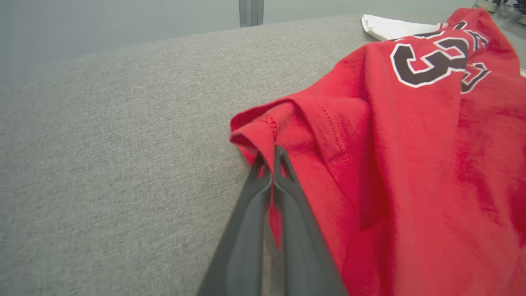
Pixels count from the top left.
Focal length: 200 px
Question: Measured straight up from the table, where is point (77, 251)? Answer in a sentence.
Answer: Its height is 0.0 cm.

